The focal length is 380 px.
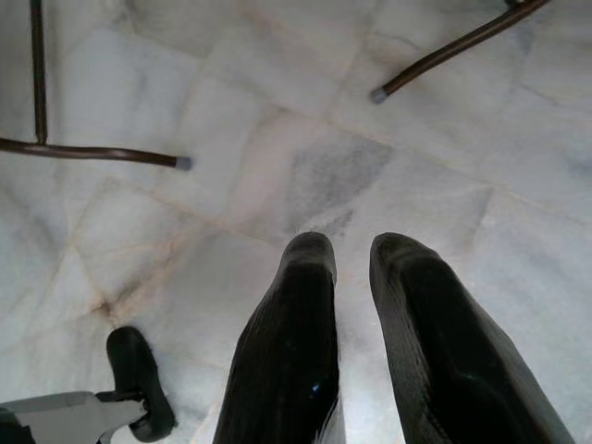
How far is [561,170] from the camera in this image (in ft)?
2.116

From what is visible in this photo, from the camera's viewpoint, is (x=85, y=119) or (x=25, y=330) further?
(x=85, y=119)

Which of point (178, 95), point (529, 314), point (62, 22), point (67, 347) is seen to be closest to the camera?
point (529, 314)

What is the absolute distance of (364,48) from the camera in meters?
0.733

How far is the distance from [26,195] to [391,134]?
73.6 cm

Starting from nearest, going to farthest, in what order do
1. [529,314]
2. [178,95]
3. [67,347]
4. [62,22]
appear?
[529,314] → [67,347] → [178,95] → [62,22]

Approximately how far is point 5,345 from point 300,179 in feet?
2.077

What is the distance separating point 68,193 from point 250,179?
0.372 metres

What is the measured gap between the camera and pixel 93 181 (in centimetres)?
74.4

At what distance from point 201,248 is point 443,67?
565 millimetres

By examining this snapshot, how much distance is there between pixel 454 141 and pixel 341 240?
0.891ft

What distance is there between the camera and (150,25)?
0.832 meters

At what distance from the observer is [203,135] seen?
735 millimetres

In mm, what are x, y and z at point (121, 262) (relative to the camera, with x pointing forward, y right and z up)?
(701, -331, -83)

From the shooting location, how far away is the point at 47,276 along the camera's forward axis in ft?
2.344

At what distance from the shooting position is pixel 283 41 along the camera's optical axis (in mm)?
770

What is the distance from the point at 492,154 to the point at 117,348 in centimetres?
73.9

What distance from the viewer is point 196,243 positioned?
2.269ft

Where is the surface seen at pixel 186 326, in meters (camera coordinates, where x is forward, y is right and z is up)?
(0.664, -0.198, -0.192)

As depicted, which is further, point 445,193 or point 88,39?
point 88,39

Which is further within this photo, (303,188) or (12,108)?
(12,108)

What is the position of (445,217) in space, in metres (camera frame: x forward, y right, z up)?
(0.651, 0.257, 0.000)

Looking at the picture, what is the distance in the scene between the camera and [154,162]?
0.673 meters
